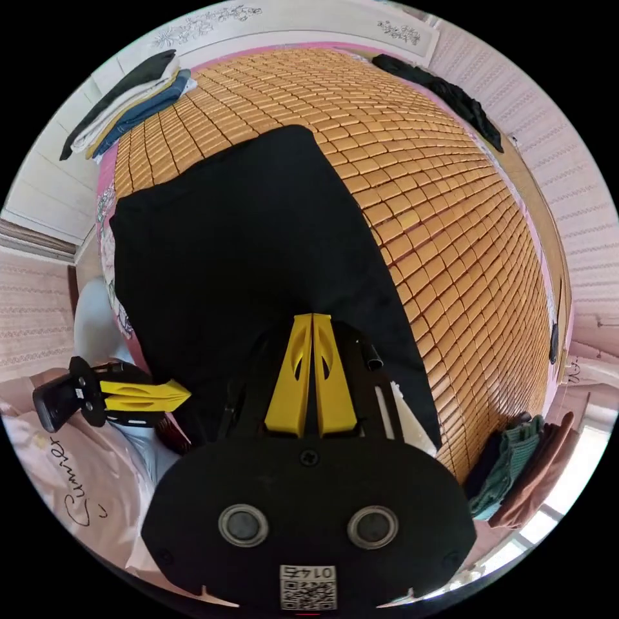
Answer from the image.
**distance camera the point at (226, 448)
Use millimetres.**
approx. 45mm

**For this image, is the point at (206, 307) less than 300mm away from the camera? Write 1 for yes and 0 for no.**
1

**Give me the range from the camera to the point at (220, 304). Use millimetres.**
approx. 161mm

